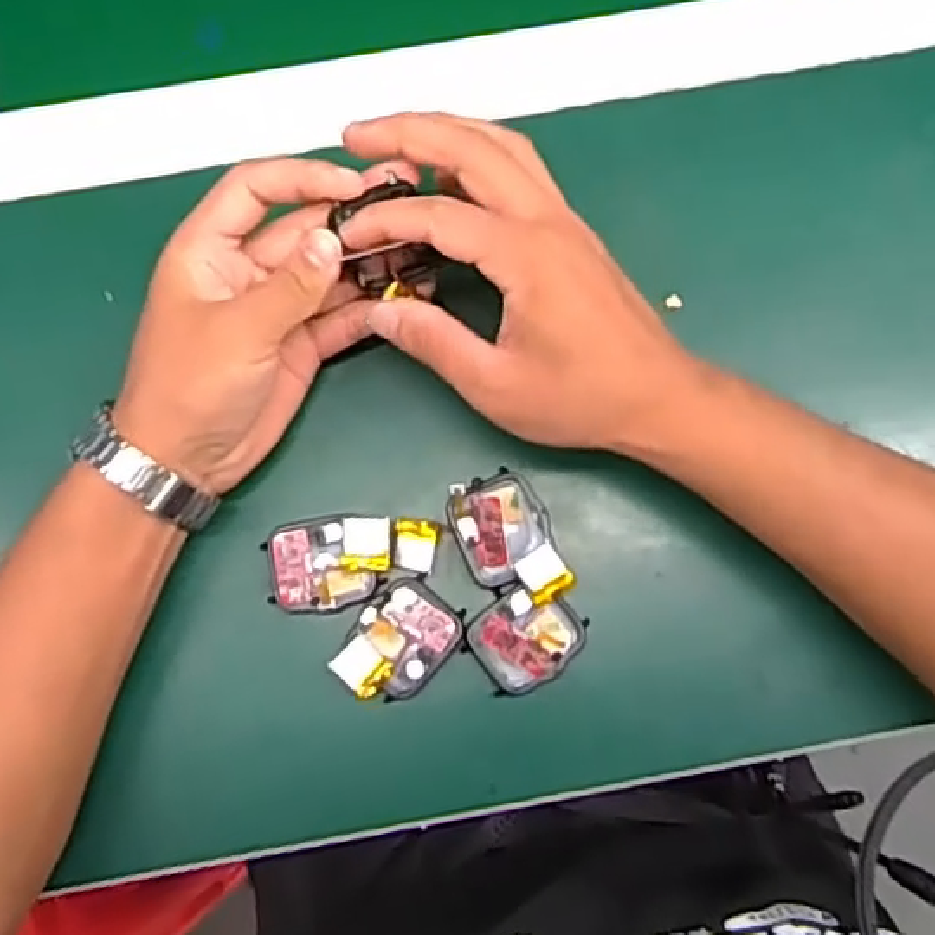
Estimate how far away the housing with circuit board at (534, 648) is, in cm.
42.3
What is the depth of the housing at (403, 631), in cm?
41.4
